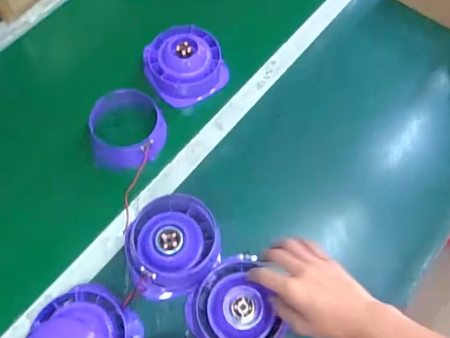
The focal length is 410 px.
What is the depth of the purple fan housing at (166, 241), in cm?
61.0
